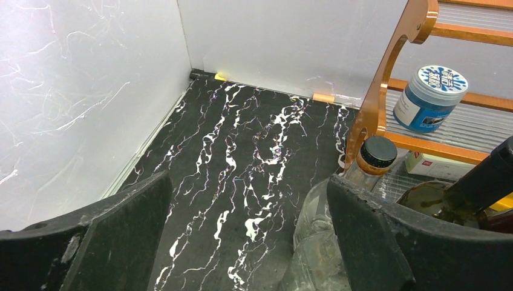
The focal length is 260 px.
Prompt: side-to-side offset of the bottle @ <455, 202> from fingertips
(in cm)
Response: Right 17.7cm.

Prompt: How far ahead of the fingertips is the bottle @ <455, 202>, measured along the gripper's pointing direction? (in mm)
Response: ~24mm.

